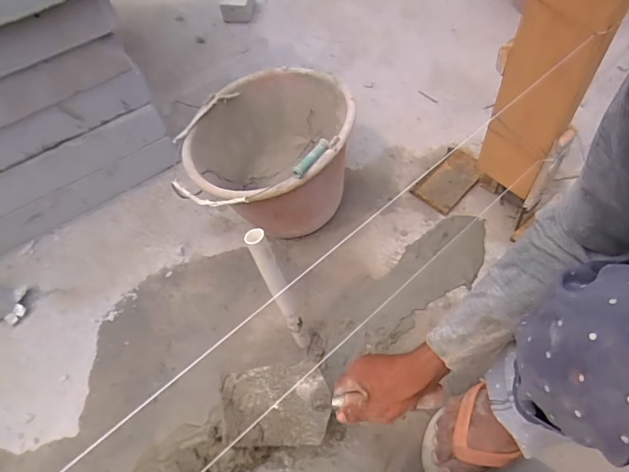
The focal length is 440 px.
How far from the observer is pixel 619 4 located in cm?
42.9

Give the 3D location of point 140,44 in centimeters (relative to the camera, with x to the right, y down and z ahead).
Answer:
(-48.5, -54.1, 126.3)

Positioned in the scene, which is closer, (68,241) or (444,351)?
(444,351)

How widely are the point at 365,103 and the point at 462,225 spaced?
38.6cm

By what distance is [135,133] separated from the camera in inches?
34.37

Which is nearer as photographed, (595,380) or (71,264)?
(595,380)

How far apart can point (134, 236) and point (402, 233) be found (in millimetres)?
519

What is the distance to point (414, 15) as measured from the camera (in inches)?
42.86

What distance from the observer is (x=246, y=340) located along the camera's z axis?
29.87 inches

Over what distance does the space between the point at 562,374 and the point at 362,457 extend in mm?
471

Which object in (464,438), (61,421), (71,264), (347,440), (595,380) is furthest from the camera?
(71,264)

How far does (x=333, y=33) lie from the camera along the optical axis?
1.175m

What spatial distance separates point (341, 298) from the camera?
2.537 feet

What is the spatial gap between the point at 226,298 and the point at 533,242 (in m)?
0.540

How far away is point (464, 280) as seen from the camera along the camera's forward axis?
75.1 cm

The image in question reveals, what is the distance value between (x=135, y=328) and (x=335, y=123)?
50.2 cm

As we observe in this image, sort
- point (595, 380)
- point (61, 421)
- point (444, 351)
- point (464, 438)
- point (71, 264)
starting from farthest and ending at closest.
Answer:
1. point (71, 264)
2. point (61, 421)
3. point (464, 438)
4. point (444, 351)
5. point (595, 380)

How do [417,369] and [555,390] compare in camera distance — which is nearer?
[555,390]

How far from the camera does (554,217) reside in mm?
407

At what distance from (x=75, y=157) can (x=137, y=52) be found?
1.848 ft

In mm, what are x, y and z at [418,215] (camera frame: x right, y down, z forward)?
(202, -40, 834)

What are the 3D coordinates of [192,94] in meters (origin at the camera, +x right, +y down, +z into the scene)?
(-0.305, -0.360, 1.129)

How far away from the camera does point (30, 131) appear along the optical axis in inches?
30.54
